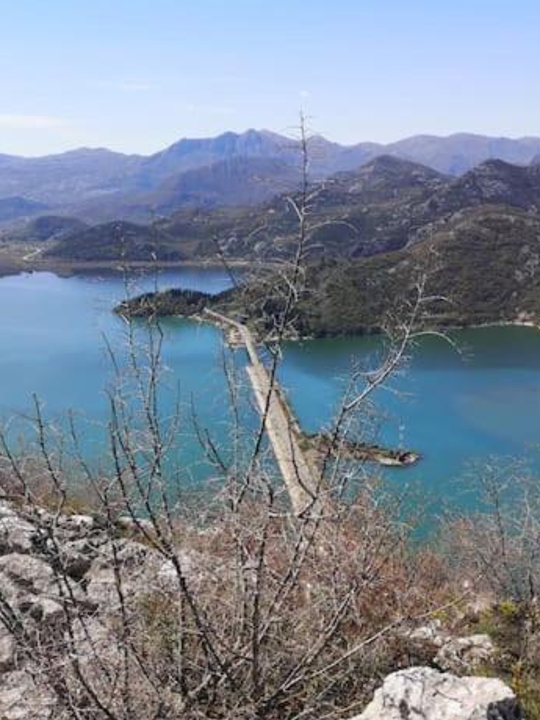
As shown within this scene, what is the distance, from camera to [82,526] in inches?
321

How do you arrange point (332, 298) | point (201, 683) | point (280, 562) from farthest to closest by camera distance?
point (332, 298), point (280, 562), point (201, 683)

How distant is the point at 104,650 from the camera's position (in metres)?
5.34

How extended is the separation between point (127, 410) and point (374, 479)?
184 inches

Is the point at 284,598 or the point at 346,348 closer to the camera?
the point at 284,598

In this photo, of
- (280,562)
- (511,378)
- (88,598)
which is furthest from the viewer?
(511,378)

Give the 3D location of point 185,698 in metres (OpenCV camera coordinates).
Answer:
(-0.55, 2.21, 4.77)

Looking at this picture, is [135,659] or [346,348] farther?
[346,348]

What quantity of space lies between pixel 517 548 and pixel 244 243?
7318mm

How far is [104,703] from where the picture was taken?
15.7ft

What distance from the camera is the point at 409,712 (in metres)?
3.98

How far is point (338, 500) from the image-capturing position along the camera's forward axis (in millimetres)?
6846

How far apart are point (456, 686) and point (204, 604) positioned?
6.45 feet

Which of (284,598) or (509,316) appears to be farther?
(509,316)

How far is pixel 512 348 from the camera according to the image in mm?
66757

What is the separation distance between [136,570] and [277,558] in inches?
62.0

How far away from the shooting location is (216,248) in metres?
5.59

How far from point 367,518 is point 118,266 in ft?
10.2

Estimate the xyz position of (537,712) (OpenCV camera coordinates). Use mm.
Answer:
(2067, 2721, 5695)

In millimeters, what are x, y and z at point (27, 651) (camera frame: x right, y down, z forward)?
(-1566, 1881, 4708)

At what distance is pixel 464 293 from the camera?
79.3 meters

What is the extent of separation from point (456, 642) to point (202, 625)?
3.01 meters

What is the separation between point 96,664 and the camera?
4.90 m
